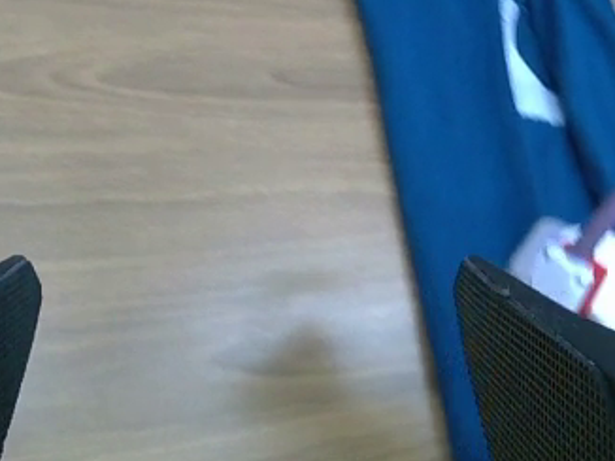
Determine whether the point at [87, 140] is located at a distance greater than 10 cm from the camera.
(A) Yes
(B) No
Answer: A
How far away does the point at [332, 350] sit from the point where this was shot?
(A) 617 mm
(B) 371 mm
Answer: B
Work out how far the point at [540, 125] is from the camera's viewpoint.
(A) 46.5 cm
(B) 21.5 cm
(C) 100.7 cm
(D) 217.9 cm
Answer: A
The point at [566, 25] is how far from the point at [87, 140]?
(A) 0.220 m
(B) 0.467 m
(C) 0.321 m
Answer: C
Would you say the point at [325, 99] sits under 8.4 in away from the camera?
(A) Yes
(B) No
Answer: B
